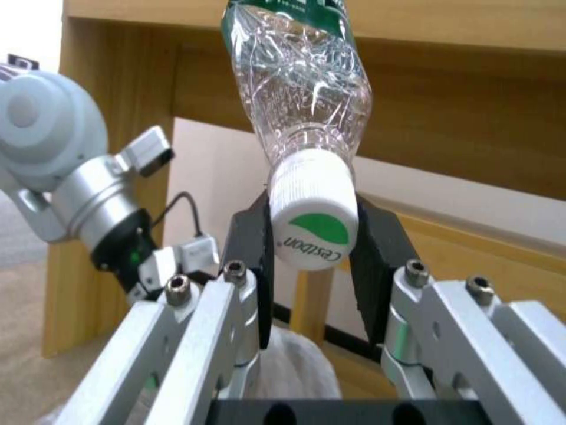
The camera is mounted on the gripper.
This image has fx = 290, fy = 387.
distance camera the surface at (x=463, y=189)
In inches, please. Number only.

35.3

How much distance separates the camera from the surface at (x=544, y=38) in inches? Number only.

13.9

Between the surface at (x=519, y=186) and the surface at (x=283, y=111), which is nearer the lens?

surface at (x=283, y=111)

What's the depth of the surface at (x=213, y=183) in this frame in inches? Number only.

49.1

What's the camera depth reading for the surface at (x=490, y=251) in inches? Number only.

16.2

Estimate, in the real 3D scene, the distance from the surface at (x=283, y=111) to the surface at (x=114, y=235). In inches, please. Number only.

9.3

What's the depth to the surface at (x=114, y=235) in inches? Number only.

11.1

